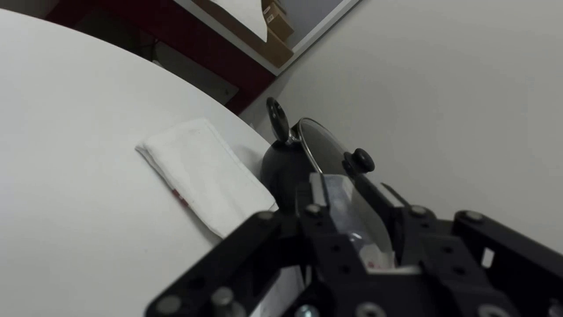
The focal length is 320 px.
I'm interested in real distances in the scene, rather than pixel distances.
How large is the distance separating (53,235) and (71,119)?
0.130m

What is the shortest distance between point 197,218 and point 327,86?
0.830 m

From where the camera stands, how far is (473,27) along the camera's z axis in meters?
0.842

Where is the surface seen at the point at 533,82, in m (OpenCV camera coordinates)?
(0.560, -0.170, 0.717)

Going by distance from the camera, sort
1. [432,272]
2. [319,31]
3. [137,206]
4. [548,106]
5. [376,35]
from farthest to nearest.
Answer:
[319,31], [376,35], [548,106], [137,206], [432,272]

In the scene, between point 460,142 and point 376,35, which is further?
point 376,35

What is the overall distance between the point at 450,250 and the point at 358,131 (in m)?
0.899

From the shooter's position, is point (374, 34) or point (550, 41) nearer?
point (550, 41)

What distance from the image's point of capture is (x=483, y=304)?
2.91 inches

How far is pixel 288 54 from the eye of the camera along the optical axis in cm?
108.4

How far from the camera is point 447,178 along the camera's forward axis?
0.772 meters

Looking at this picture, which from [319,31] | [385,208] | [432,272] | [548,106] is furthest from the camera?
[319,31]

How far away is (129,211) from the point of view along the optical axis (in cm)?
30.6

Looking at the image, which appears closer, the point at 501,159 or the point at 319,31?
the point at 501,159

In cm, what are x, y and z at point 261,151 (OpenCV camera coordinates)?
(-3.5, -1.4, 58.8)

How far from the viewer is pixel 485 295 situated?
7.6cm

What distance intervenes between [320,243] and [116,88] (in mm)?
385

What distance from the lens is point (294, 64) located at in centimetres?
120.8

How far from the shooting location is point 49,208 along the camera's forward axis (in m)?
0.253

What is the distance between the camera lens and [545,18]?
0.743m

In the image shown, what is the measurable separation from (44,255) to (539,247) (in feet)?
0.933

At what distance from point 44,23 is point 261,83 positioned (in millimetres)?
817

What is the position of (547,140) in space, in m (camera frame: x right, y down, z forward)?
(0.549, -0.038, 0.667)
